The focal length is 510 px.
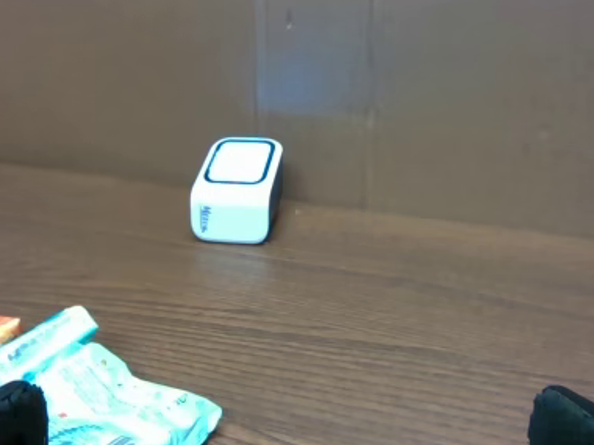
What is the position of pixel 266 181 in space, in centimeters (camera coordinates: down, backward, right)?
(-4.5, -56.0, -3.4)

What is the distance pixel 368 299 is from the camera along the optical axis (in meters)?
0.466

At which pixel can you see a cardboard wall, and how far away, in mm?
(499, 86), 544 mm

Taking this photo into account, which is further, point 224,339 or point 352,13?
point 352,13

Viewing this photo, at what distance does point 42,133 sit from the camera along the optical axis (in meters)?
0.826

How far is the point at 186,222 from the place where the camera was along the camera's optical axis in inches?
24.67

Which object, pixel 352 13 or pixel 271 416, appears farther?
pixel 352 13

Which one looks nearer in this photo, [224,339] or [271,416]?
[271,416]

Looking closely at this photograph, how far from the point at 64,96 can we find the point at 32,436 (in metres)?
0.789

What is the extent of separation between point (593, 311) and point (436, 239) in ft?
0.573

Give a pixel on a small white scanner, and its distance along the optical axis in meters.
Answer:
[236, 189], 0.552 meters

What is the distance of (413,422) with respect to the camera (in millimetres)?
332

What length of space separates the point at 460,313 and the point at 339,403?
0.155m

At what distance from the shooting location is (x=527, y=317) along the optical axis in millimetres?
436

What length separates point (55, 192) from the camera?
0.726 meters

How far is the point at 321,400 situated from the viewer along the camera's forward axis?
1.149ft

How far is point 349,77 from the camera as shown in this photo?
59.9 centimetres

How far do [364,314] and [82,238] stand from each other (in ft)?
1.144

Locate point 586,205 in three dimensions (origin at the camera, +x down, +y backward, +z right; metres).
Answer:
(-0.019, -0.559, 0.319)
